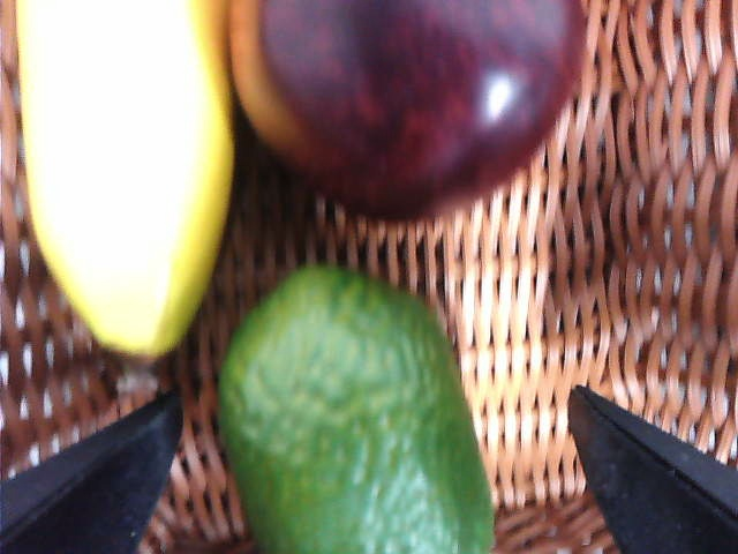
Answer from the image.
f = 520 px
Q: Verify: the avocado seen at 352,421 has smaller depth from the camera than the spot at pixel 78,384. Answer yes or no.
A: Yes.
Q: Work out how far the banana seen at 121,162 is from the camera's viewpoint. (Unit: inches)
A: Around 3.9 inches.
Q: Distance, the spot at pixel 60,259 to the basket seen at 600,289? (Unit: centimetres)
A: I get 13.6 centimetres.
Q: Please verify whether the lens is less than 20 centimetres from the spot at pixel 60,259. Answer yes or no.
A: Yes.
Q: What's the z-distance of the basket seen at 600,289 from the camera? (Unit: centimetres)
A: Somewhere near 15.3 centimetres.
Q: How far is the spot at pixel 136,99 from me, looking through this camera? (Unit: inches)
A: Roughly 3.9 inches from the viewpoint.
